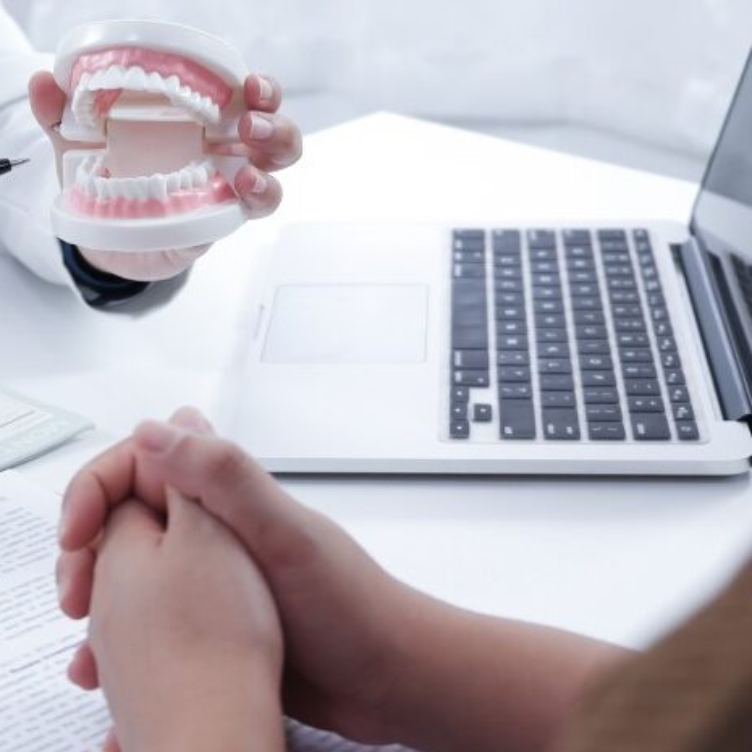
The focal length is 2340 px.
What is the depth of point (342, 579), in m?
0.694
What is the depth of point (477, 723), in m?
0.694
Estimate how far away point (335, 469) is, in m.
0.874
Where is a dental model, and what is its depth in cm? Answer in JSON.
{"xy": [147, 136], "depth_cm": 90.7}
